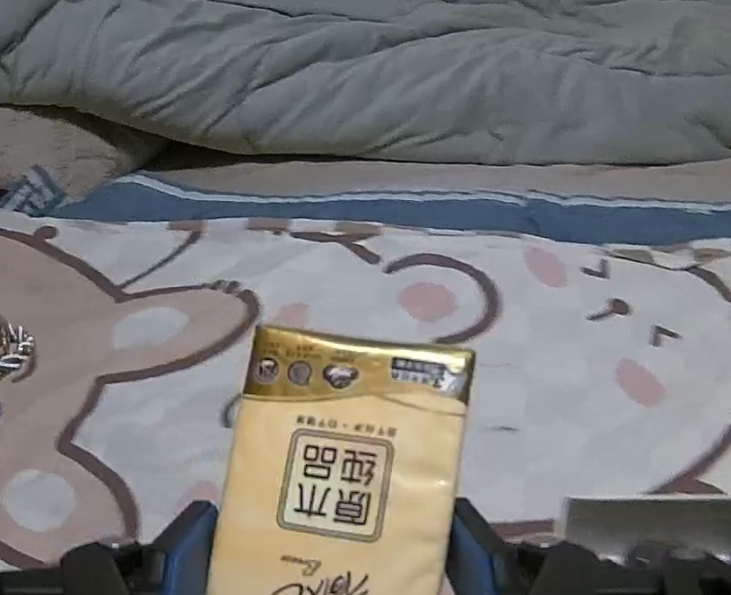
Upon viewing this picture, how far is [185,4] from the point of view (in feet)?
2.427

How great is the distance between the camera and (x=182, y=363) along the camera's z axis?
476 millimetres

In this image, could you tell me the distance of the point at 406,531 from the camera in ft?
0.390

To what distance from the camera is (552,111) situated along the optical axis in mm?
687

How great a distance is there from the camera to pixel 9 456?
0.418m

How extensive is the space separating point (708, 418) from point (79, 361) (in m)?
0.464

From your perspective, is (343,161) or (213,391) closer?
(213,391)

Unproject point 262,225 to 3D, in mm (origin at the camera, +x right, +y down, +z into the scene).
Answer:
(-90, -64, 583)

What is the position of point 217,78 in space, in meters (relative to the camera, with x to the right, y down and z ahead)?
(-0.160, -0.243, 0.698)

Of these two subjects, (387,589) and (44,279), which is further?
(44,279)

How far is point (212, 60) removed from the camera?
698 mm

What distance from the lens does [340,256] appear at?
1.794 feet

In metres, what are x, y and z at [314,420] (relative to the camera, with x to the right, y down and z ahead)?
(-0.010, 0.024, 0.128)

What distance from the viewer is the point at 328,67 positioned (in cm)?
71.9

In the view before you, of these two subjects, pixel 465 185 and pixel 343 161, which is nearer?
pixel 465 185

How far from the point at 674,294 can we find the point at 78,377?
0.468m

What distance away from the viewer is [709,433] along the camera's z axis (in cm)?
38.4

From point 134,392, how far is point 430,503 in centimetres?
38.3

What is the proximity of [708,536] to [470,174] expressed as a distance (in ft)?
1.534

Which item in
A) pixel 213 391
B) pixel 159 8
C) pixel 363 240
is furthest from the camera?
pixel 159 8

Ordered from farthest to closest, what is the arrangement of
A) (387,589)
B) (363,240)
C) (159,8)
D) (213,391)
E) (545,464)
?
(159,8), (363,240), (213,391), (545,464), (387,589)

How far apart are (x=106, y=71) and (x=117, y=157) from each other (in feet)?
0.385

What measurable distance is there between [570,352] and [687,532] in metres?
0.173
